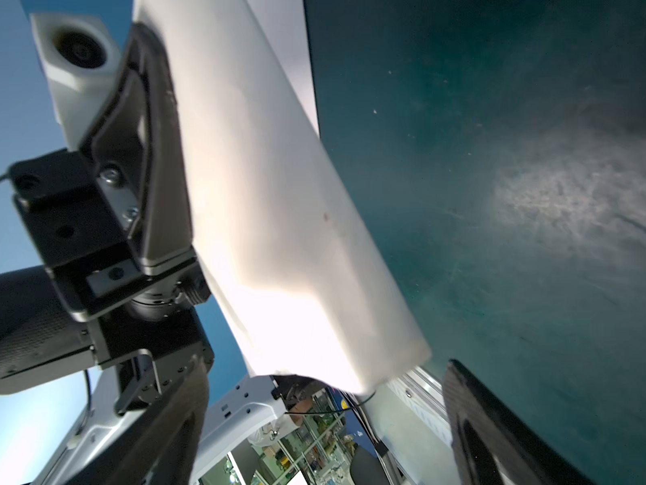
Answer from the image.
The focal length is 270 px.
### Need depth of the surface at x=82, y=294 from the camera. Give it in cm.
~11.8 cm

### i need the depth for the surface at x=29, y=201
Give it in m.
~0.106 m

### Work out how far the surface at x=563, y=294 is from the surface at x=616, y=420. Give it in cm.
~7.6 cm

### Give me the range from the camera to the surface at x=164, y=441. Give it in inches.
~2.8 in

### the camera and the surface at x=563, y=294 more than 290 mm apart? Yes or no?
no

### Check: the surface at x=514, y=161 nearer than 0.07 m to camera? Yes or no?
no

